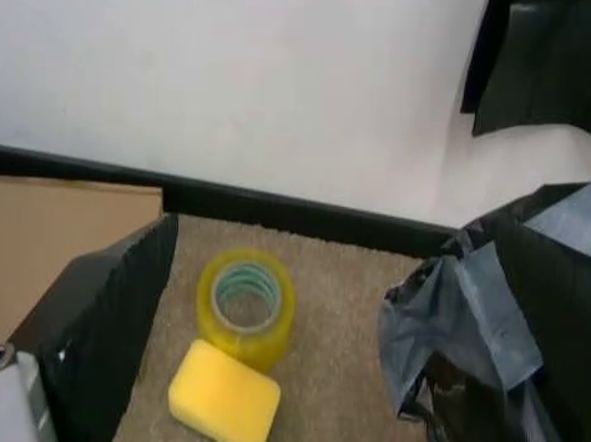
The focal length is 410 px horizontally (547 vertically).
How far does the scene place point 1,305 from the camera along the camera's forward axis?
0.422 m

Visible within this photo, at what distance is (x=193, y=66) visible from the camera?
0.495m

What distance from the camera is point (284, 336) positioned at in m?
0.496

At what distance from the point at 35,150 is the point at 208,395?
366 mm

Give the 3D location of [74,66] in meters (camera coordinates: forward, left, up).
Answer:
(0.500, 0.271, 0.142)

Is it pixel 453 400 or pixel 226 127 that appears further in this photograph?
pixel 226 127

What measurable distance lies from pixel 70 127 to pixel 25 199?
0.094m

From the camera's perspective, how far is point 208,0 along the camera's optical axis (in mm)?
454

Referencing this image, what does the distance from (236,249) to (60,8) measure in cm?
29.2

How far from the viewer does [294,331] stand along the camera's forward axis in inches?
21.17

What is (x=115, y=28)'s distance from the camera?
0.473m

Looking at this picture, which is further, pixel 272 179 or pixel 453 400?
pixel 272 179

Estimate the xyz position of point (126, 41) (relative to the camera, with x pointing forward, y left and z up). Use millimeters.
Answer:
(481, 199, 159)

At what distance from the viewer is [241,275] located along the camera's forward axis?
53.5 centimetres

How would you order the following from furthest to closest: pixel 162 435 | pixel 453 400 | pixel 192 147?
pixel 192 147 > pixel 162 435 > pixel 453 400

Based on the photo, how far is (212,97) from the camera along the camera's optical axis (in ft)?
1.696

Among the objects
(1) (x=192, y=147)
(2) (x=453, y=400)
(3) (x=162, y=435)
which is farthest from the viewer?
(1) (x=192, y=147)

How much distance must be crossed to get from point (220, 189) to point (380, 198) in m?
0.234

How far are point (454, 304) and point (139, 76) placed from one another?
0.434 meters

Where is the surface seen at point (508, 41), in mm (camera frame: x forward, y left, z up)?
(412, -218, 138)

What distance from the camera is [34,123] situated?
54.4 centimetres

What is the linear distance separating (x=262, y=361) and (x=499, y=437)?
31.7 centimetres

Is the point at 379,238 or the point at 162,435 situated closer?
the point at 162,435
